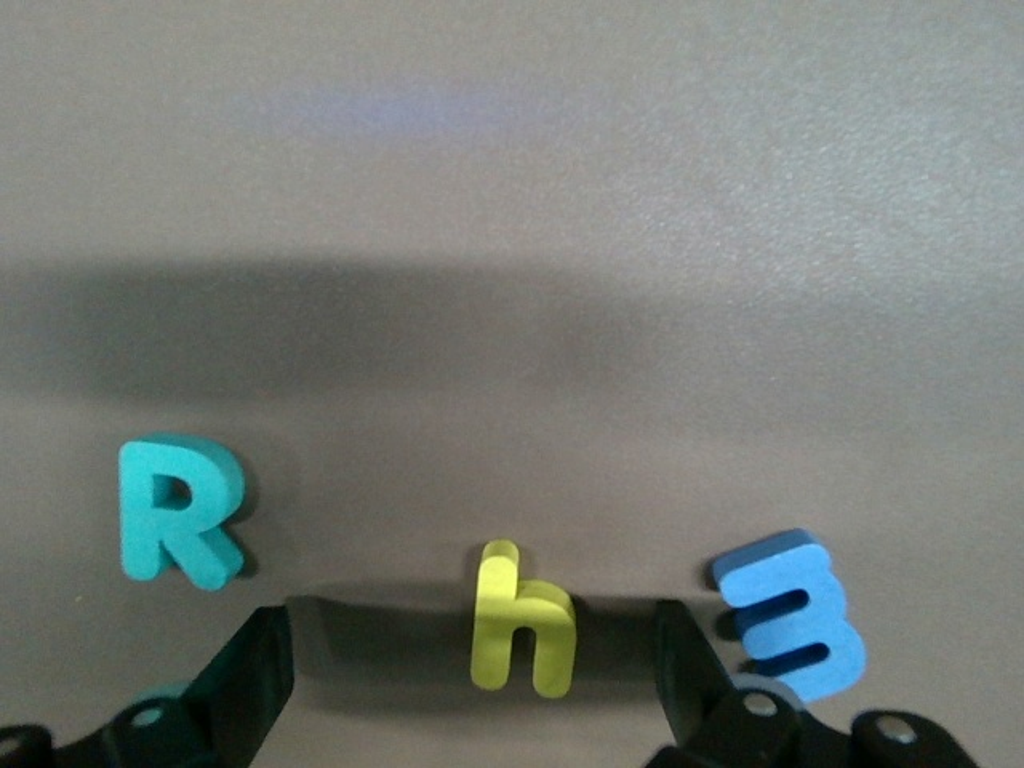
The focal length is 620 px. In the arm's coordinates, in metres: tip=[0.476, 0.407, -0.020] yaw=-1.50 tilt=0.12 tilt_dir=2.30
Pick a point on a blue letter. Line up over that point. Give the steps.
Blue letter: at (792, 618)
Going straight down, the gripper lands at: (474, 611)
Offset right in the image ~ 0.073 m
Offset up in the image ~ 0.014 m
Image right, in the arm's axes = (cos(yaw), sin(yaw)) = (cos(-1.50), sin(-1.50)) = (0.071, -0.997)
Image up, in the arm's axes = (-sin(yaw), cos(yaw)) = (0.997, 0.071)
Move = offset right * image right + offset up * image up = 0.073 * (0.071, -0.997) + 0.014 * (0.997, 0.071) = (0.019, -0.072) m
New position = tip + move = (0.476, 0.407) + (0.019, -0.072) = (0.495, 0.335) m
Length of the move = sqrt(0.019**2 + (-0.072)**2) = 0.074 m
Lined up already (within 0.02 m)? 0.074 >= 0.02, so no
